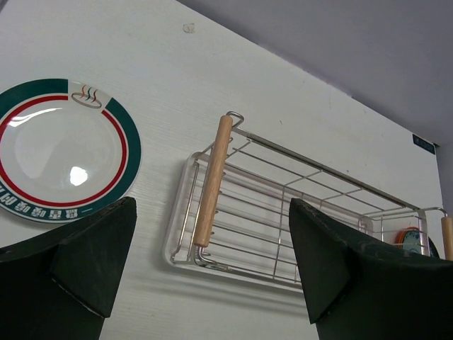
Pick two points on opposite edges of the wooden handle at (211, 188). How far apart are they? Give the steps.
True size ≈ 14.2 cm
Endpoints: (200, 246), (226, 115)
Apparent size = sqrt((226 - 200)^2 + (246 - 115)^2) = 134 px
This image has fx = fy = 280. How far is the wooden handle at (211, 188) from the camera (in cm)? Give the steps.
Depth = focal length * true size / apparent size = 280 * 14.2 / 134 = 29.7 cm
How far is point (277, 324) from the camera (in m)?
0.466
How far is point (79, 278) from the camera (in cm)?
9.2
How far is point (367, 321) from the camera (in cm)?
7.1
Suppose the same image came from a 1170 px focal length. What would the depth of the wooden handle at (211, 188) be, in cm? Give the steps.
Depth = focal length * true size / apparent size = 1170 * 14.2 / 134 = 124.0 cm
